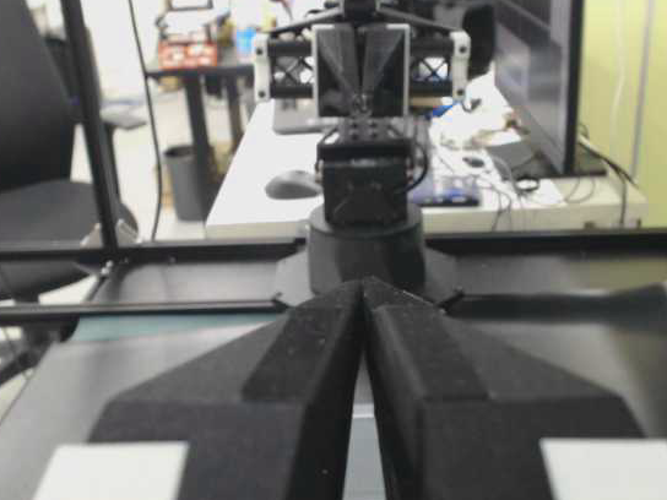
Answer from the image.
| the spot at pixel <399, 245> range from camera (cm) | 67.5 |
| the spot at pixel <206, 471> depth from viewpoint (cm) | 7.8 |
| the spot at pixel <481, 449> depth from viewpoint (cm) | 7.7 |
| the spot at pixel <536, 444>-the spot at pixel <351, 53> closer to camera | spot at pixel <536, 444> |
